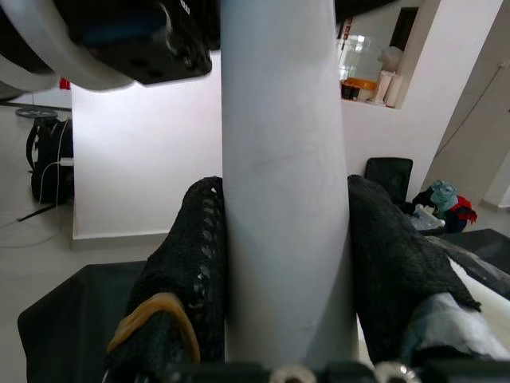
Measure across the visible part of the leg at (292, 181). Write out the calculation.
Actual size ≈ 3.1 cm
Edges: (223, 183), (347, 181)
Apparent size = √((347 − 223)² + (183 − 181)²) = 124 px
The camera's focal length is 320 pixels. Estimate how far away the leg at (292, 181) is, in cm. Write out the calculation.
Depth = focal length × actual size ÷ apparent size = 320 × 3.1 ÷ 124 = 8.0 cm
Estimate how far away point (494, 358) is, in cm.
5.8
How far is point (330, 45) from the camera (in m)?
0.081
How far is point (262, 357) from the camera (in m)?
0.070
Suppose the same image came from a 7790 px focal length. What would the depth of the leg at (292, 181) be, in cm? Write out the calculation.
Depth = focal length × actual size ÷ apparent size = 7790 × 3.1 ÷ 124 = 194.8 cm
